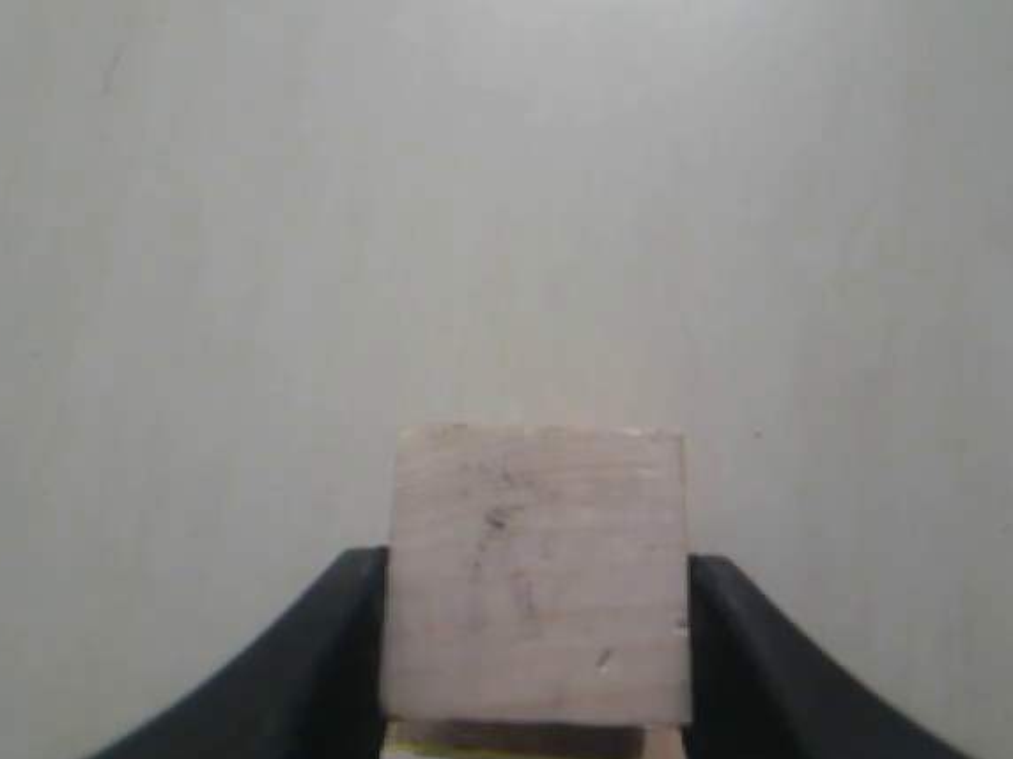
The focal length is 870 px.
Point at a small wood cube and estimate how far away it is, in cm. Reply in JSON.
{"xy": [535, 597], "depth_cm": 10.1}
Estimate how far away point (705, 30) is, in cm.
42.4
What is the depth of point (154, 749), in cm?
7.3
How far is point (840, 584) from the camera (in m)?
0.34
